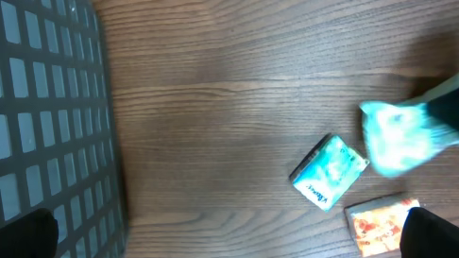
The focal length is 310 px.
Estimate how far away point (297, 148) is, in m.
0.370
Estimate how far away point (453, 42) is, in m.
0.341
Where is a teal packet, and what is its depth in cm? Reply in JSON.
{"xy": [333, 164], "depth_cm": 33.8}
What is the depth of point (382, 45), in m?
0.350
